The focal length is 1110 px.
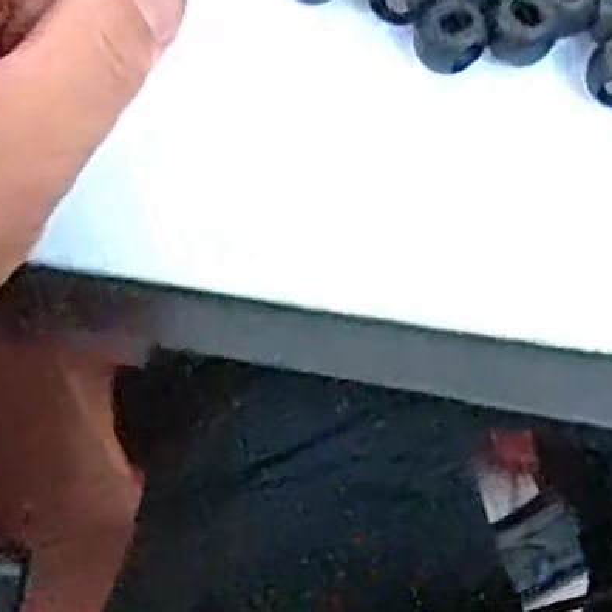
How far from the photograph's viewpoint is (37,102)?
8.07 inches

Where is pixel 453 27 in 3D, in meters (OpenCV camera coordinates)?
(0.037, -0.069, 0.282)

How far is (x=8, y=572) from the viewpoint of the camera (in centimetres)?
21.4

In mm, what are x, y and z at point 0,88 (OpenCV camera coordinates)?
(-55, -39, 203)

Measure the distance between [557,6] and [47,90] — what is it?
14.2cm

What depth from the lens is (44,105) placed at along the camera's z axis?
20.6 cm

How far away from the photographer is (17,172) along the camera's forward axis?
0.664ft

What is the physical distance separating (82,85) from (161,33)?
1.14 inches

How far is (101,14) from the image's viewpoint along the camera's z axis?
0.218m

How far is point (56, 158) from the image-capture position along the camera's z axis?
20.7cm

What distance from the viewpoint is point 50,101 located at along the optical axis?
20.6 centimetres

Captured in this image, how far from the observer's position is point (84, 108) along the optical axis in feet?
0.691

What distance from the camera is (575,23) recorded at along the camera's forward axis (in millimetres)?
289

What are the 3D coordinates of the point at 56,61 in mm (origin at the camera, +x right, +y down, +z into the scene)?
(-47, -46, 210)
